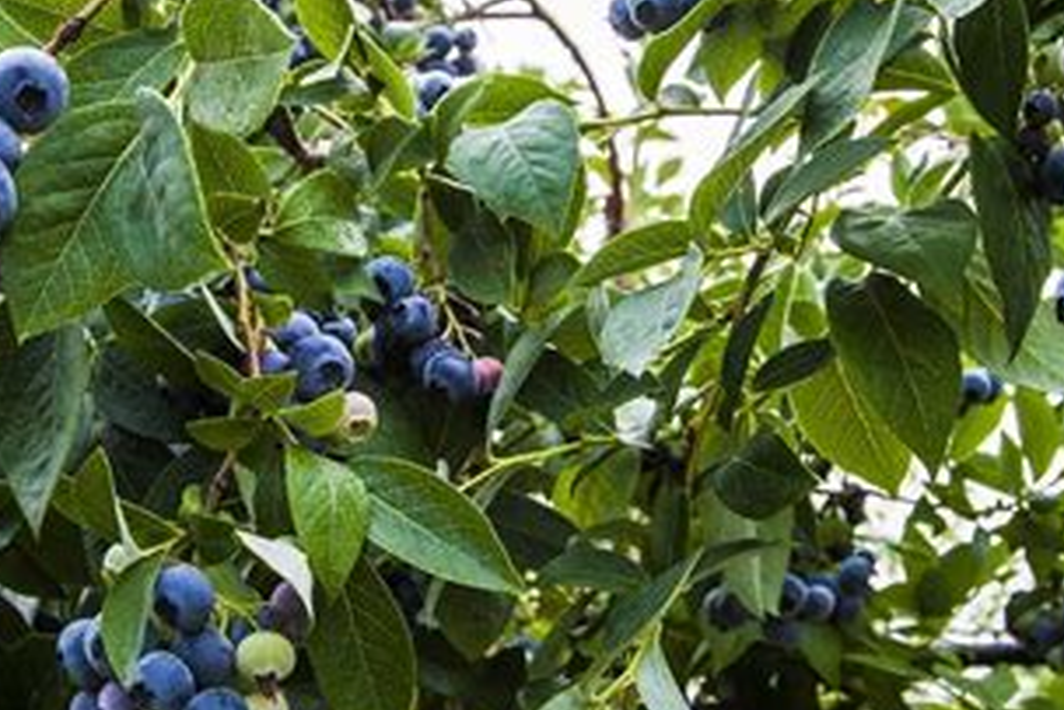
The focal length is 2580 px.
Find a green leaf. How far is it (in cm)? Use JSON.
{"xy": [106, 215], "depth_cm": 41.1}
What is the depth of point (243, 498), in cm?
49.1
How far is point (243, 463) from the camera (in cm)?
47.6
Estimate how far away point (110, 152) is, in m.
0.414
